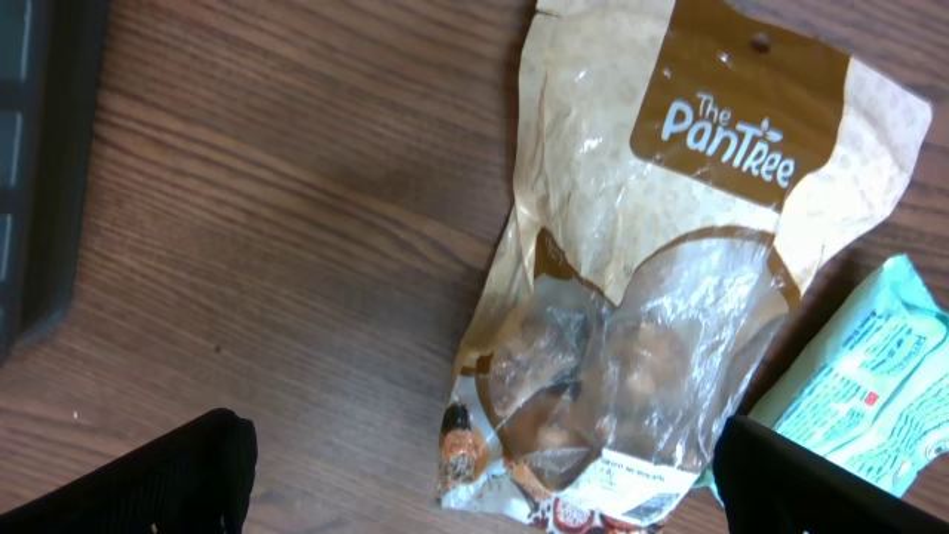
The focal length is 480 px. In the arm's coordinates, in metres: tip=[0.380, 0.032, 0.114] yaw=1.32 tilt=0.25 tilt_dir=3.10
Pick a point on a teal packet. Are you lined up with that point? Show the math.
Teal packet: at (854, 402)
Where the gripper would land: (488, 289)
Offset right in the picture ≈ 0.145 m
Offset up in the picture ≈ -0.036 m
Picture right, in the arm's axes = (cos(yaw), sin(yaw)) = (cos(1.32), sin(1.32)) = (0.248, 0.969)
Picture up, in the arm's axes = (-sin(yaw), cos(yaw)) = (-0.969, 0.248)
Move = offset right * picture right + offset up * picture up = 0.145 * (0.248, 0.969) + (-0.036) * (-0.969, 0.248) = (0.071, 0.132) m
New position = tip + move = (0.380, 0.032) + (0.071, 0.132) = (0.451, 0.164) m
Length of the move = sqrt(0.071^2 + 0.132^2) = 0.150 m
Lined up (within 0.02 m)? 0.150 >= 0.02, so no
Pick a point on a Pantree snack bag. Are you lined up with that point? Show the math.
Pantree snack bag: at (719, 141)
Where the gripper would land: (488, 289)
Offset right in the picture ≈ 0.076 m
Offset up in the picture ≈ 0.061 m
Picture right, in the arm's axes = (cos(yaw), sin(yaw)) = (cos(1.32), sin(1.32)) = (0.248, 0.969)
Picture up, in the arm's axes = (-sin(yaw), cos(yaw)) = (-0.969, 0.248)
Move = offset right * picture right + offset up * picture up = 0.076 * (0.248, 0.969) + 0.061 * (-0.969, 0.248) = (-0.040, 0.089) m
New position = tip + move = (0.380, 0.032) + (-0.040, 0.089) = (0.340, 0.121) m
Length of the move = sqrt((-0.040)^2 + 0.089^2) = 0.098 m
Lined up (within 0.02 m)? 0.098 >= 0.02, so no
